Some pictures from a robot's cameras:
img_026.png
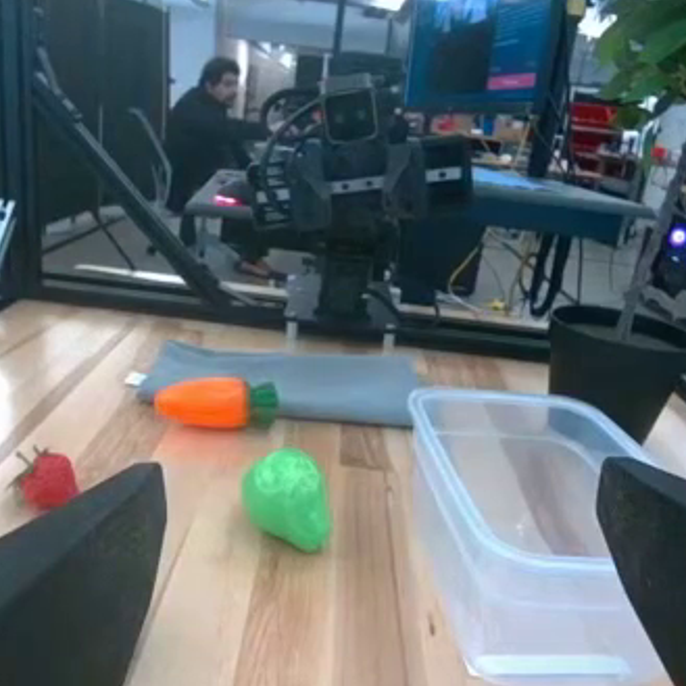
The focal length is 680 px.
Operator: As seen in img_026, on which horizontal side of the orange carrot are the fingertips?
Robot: right
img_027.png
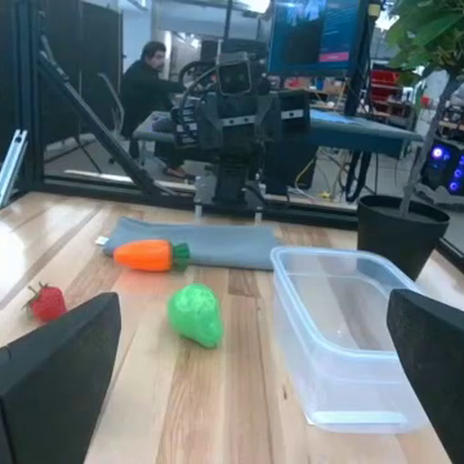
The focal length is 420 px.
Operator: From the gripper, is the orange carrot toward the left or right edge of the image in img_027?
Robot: left
